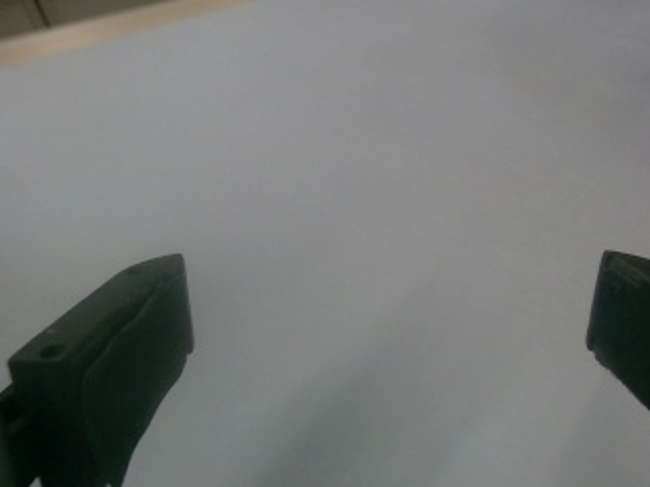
Need the farther of the point at 648,467 and the point at 608,74 from the camera. -> Between the point at 648,467 and the point at 608,74, the greater distance from the camera belongs to the point at 608,74.
Need the farther of the point at 84,341 and the point at 157,191 from the camera. -> Between the point at 84,341 and the point at 157,191, the greater distance from the camera belongs to the point at 157,191.
Need the farther of the point at 417,341 and the point at 372,143 from the camera. -> Between the point at 417,341 and the point at 372,143, the greater distance from the camera belongs to the point at 372,143.
does the camera sit more than 20 centimeters from the point at 301,82
Return a boolean. -> true
Calculate the distance from the point at 84,341 to the point at 608,74. -> The distance separating the point at 84,341 and the point at 608,74 is roughly 38.7 centimeters.
Give the 3D distance separating the point at 157,191 and the point at 301,82. -> As the crow flies, the point at 157,191 to the point at 301,82 is 13.4 centimeters.
dist the point at 648,467 to the point at 372,143? -> The 3D distance between the point at 648,467 and the point at 372,143 comes to 19.8 centimeters.
